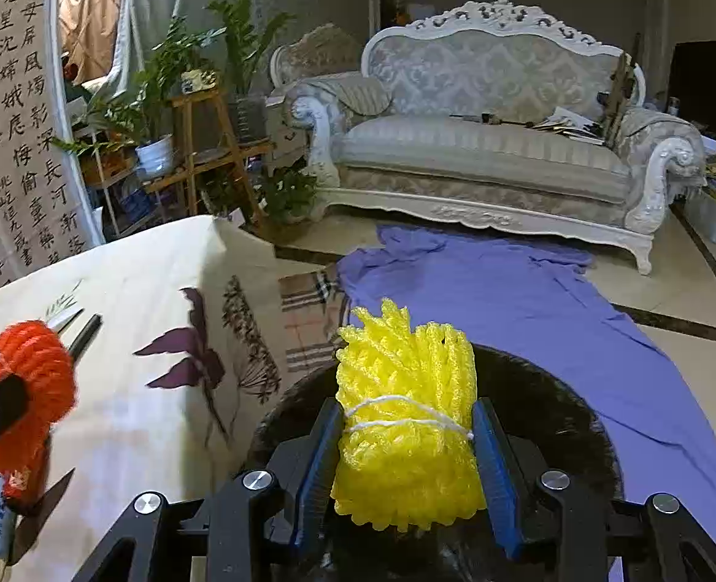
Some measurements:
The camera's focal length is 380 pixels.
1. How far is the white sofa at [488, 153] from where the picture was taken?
1.37 metres
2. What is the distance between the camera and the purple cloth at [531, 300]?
1.23 metres
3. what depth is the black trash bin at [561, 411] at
0.27 metres
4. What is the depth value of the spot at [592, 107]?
1.55 metres
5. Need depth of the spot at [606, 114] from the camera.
1.45 metres
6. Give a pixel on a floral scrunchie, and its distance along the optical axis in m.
I don't see a floral scrunchie.
